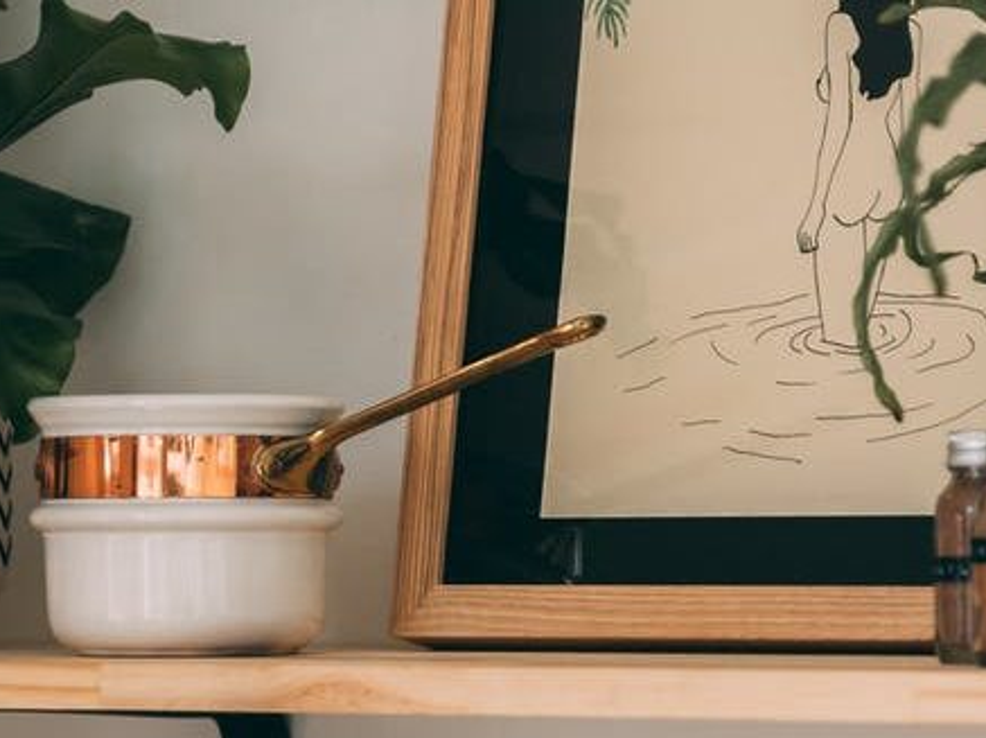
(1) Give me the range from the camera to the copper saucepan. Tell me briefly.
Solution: 4.8 feet.
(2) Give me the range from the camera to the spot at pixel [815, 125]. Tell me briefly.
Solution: 5.1 feet.
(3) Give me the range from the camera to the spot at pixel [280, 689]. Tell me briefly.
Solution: 4.6 feet.
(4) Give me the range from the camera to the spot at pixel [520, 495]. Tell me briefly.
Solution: 5.2 feet.
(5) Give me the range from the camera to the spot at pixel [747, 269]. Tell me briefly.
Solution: 5.1 feet.
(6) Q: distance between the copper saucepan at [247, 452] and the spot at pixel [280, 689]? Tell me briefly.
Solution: approx 0.4 feet
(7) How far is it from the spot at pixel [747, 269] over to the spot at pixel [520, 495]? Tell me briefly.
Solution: About 0.4 feet apart.
